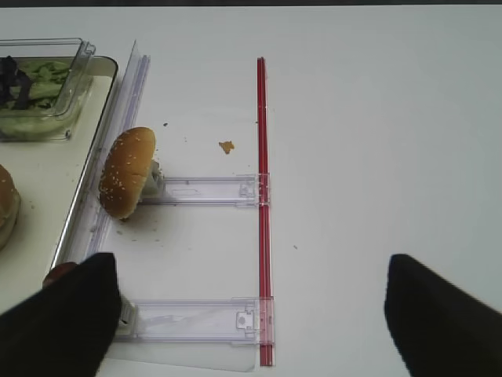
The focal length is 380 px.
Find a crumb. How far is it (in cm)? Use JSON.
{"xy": [227, 145], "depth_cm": 44.5}
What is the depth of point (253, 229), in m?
0.38
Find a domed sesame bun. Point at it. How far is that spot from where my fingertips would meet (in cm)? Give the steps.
Where the fingertips would meet: pixel (252, 282), depth: about 11.9 cm
Domed sesame bun: pixel (126, 170), depth: about 32.4 cm
Ahead = object depth - fingertip depth = 32.4 - 11.9 = 20.5 cm
Right of the fingertips: about -10.7 cm
Down from the fingertips: about -3.8 cm
Straight-line distance = sqrt(ahead^2 + right^2 + down^2) = sqrt(20.5^2 + (-10.7)^2 + (-3.8)^2) = 23.4 cm
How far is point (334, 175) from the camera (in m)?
0.42
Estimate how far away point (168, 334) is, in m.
0.32
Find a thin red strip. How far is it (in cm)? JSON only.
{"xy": [265, 286], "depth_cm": 34.4}
